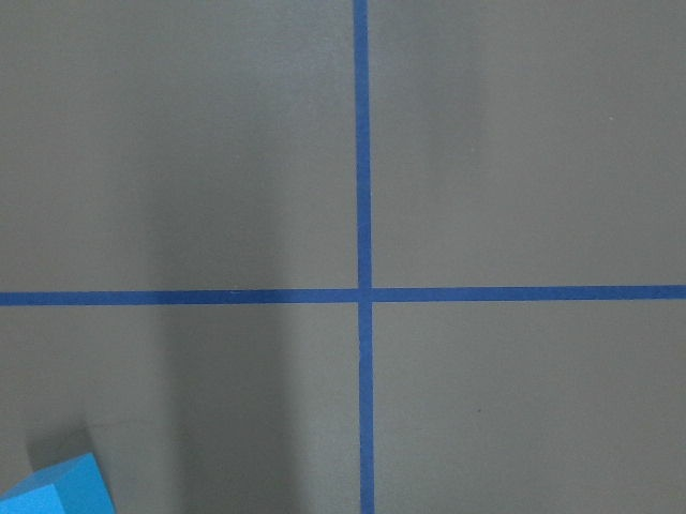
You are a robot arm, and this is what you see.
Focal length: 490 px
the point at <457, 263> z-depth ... 36 cm
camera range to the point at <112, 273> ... 36 cm
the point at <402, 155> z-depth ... 35 cm
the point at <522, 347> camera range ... 36 cm
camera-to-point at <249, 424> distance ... 36 cm
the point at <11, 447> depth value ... 36 cm
